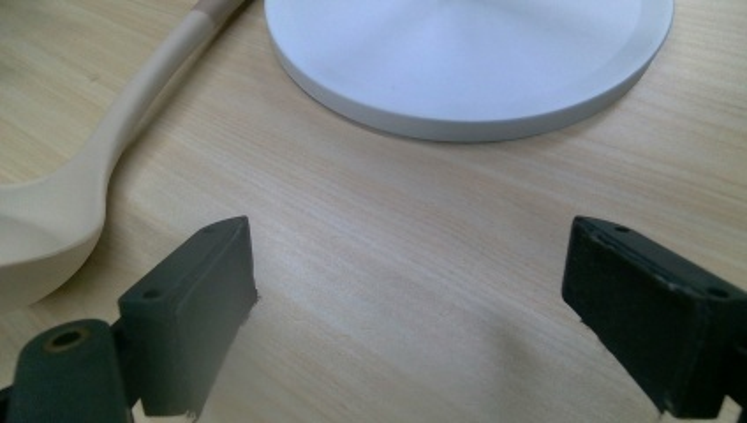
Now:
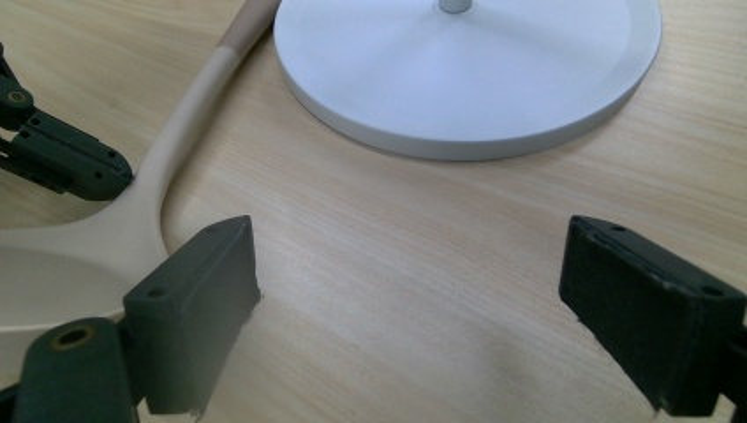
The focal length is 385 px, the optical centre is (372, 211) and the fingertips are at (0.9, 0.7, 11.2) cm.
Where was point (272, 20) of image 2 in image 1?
out of view
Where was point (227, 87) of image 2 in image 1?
[201, 56]
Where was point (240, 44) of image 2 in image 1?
[215, 10]
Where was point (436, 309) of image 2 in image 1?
[432, 298]
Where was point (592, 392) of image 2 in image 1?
[596, 387]
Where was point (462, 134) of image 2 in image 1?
[461, 114]
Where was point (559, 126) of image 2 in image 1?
[563, 107]
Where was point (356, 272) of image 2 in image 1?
[349, 258]
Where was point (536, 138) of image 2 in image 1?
[539, 119]
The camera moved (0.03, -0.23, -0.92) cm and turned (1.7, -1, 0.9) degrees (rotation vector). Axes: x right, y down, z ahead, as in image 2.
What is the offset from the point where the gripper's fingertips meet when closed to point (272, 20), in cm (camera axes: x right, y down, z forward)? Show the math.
In image 1: out of view, so can't triangulate
Depth by eye ≈ 23.3 cm
Right of the camera ≈ -6.2 cm
Down from the camera ≈ -11.7 cm
Offset = (right, down, depth) - fingertips = (-6.2, -11.7, 23.3) - (0.9, 0.7, 11.2) = (-7.1, -12.4, 12.1) cm
Between the fingers? no
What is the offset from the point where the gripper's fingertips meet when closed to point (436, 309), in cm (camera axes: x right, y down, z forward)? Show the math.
In image 1: (432, 298)
Lens distortion: small
Corrected for the turn = (432, 298) rotated by (-1.7, 1, -0.9) degrees = (441, 309)
Disparity in x = 441 - 436 = 5 px, too small to triangulate
Depth by eye ≈ 14.1 cm
Right of the camera = (x - centre x) * depth / focal length = (436 - 372) * 14.1 / 385 = 2.3 cm
Down from the camera = (y - centre y) * depth / focal length = (309 - 211) * 14.1 / 385 = 3.6 cm
Offset = (right, down, depth) - fingertips = (2.3, 3.6, 14.1) - (0.9, 0.7, 11.2) = (1.4, 2.9, 2.9) cm
Between the fingers? no
